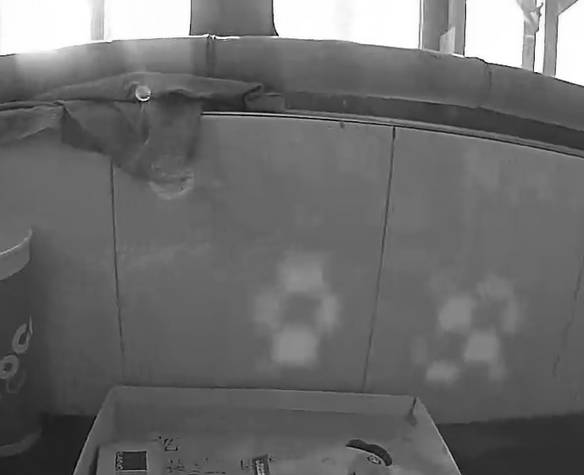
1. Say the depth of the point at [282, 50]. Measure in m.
0.371
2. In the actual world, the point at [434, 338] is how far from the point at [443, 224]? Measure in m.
0.096
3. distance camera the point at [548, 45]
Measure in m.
0.597
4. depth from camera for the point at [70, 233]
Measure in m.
0.355
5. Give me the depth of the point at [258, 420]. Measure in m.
0.395
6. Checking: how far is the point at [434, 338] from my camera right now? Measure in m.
0.420
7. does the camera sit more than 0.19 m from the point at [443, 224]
Yes.
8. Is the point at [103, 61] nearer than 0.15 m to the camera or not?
No.
